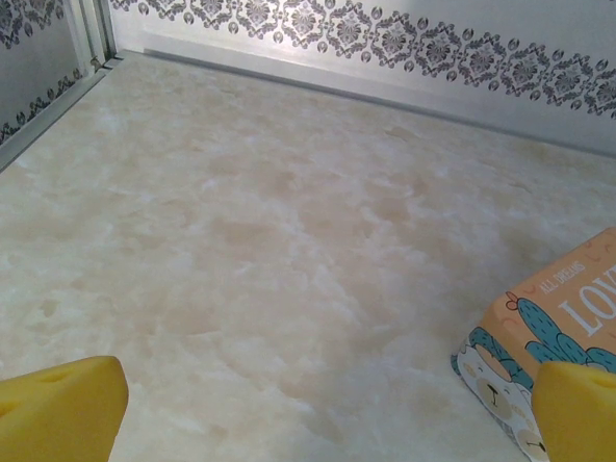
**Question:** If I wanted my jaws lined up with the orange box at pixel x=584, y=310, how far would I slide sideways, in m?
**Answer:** 0.17 meters right.

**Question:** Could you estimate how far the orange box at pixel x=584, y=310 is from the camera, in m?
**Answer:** Roughly 0.26 meters.

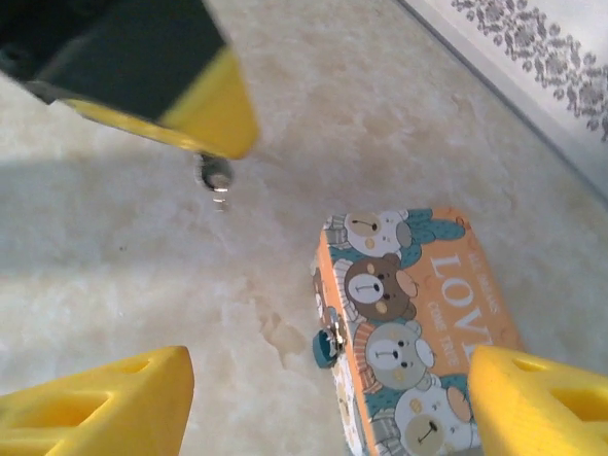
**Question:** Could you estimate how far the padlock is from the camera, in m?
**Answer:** Roughly 0.31 meters.

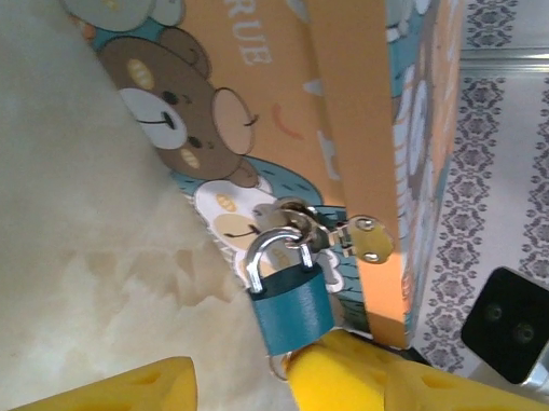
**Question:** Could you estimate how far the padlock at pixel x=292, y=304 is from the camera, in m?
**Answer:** Roughly 0.13 meters.

